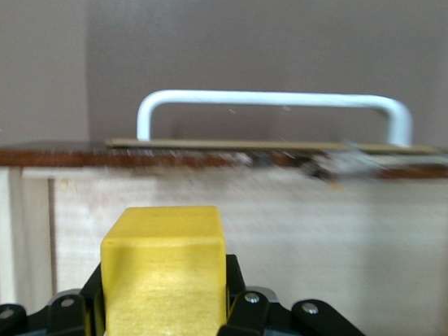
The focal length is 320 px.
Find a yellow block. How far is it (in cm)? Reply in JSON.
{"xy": [163, 255], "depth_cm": 12.8}
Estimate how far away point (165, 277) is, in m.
0.129
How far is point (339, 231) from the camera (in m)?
0.237
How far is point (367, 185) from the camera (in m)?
0.231
